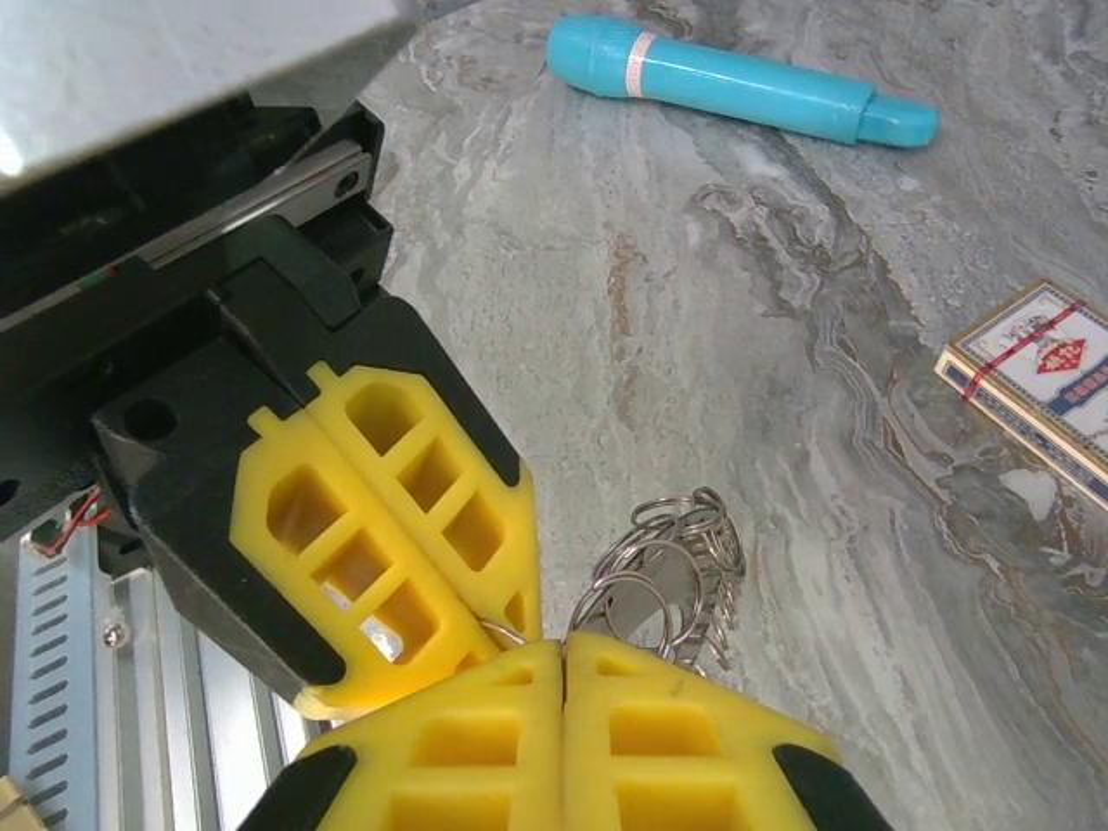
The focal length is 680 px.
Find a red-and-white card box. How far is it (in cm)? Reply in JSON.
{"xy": [1039, 371], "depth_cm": 27.0}
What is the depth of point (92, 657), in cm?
30.6
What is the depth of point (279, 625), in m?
0.09
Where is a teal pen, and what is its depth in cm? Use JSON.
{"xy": [736, 82], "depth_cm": 38.2}
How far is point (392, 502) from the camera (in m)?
0.10
